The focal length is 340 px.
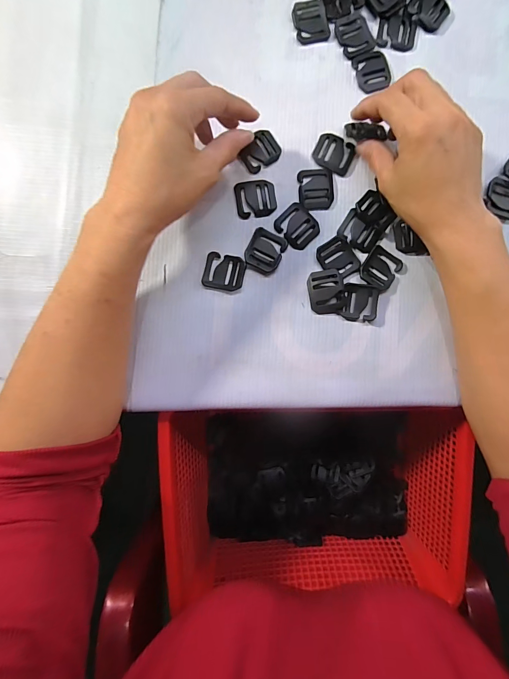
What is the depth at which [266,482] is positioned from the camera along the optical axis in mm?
421

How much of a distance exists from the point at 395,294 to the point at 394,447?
223mm

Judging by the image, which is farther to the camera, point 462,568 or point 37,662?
point 462,568

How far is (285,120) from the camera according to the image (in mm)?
296

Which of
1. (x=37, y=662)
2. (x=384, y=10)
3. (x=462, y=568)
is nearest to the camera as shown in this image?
(x=37, y=662)

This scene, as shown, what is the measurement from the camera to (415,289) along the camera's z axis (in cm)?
29.0

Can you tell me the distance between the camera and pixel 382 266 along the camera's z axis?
0.949ft

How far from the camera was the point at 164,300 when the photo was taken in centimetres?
29.6

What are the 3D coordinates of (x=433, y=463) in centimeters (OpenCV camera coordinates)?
(20.2, 13.8, 37.0)

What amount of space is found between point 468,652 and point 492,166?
14.10 inches

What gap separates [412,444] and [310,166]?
1.126ft

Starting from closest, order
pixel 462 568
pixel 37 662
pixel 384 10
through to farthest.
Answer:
pixel 37 662, pixel 384 10, pixel 462 568

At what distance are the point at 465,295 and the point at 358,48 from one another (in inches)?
9.70

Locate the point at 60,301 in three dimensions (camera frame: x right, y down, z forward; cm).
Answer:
(-12.5, -2.6, 23.2)

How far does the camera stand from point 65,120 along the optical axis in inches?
12.07

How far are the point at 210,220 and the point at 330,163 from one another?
118 millimetres

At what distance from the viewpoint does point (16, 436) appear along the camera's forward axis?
0.24m

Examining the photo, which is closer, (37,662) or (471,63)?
(37,662)

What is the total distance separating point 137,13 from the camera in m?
0.30

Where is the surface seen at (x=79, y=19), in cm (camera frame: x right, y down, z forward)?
(-15.5, -28.7, 30.6)

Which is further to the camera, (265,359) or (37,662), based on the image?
(265,359)

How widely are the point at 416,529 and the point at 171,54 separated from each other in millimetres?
566

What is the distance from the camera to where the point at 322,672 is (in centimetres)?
18.8
